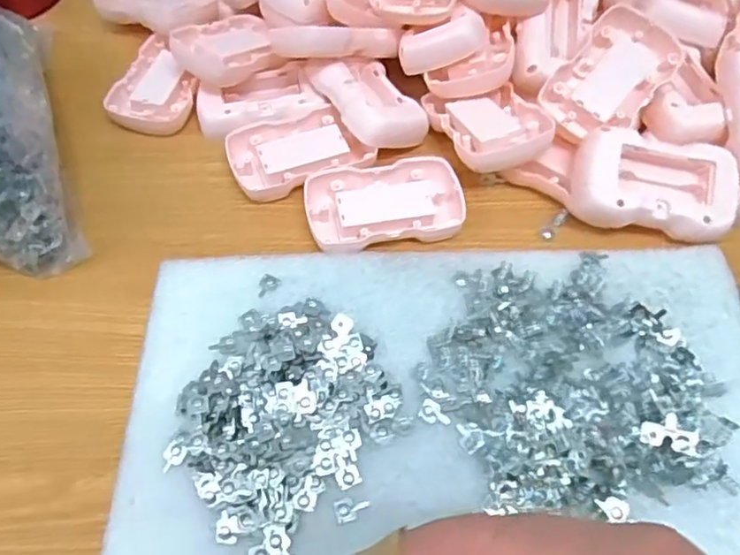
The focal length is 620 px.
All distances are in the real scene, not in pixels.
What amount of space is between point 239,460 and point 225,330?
0.069m

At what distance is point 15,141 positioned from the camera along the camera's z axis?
0.316 metres

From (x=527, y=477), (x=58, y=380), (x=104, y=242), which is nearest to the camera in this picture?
(x=527, y=477)

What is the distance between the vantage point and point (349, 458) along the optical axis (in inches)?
10.90

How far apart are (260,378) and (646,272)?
213mm

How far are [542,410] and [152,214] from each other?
23.6 cm

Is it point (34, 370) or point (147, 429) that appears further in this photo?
point (34, 370)

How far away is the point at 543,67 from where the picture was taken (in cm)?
38.1

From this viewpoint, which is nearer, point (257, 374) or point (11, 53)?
point (257, 374)

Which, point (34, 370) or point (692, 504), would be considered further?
point (34, 370)

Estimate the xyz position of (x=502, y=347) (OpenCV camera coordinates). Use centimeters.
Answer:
(6.5, 3.5, 31.0)

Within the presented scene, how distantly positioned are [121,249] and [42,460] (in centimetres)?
11.9

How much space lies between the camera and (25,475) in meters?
0.281

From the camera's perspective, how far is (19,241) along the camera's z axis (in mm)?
316

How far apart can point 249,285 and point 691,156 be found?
253 millimetres

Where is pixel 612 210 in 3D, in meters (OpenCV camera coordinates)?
(0.130, -0.036, 0.343)

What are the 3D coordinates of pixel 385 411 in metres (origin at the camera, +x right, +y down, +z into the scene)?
(0.007, 0.062, 0.290)

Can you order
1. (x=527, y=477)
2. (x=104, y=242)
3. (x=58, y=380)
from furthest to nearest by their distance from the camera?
(x=104, y=242)
(x=58, y=380)
(x=527, y=477)

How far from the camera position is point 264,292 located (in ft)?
1.071

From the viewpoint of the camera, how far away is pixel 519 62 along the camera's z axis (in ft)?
1.277

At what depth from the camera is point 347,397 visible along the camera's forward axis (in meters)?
0.291

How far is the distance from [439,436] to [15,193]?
0.808 ft

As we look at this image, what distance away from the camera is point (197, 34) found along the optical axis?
0.407 meters
